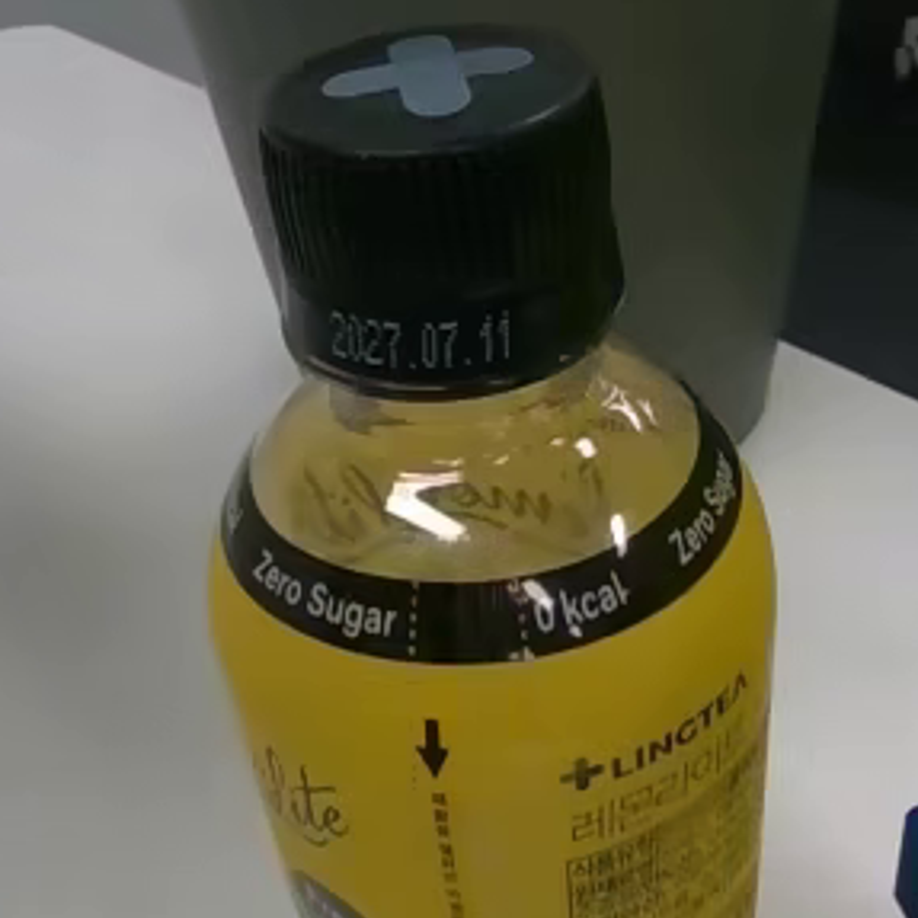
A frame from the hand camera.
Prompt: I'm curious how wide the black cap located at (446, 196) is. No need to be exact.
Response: Around 0.03 meters, I'd say.

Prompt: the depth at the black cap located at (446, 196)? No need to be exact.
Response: 0.10 meters, roughly.

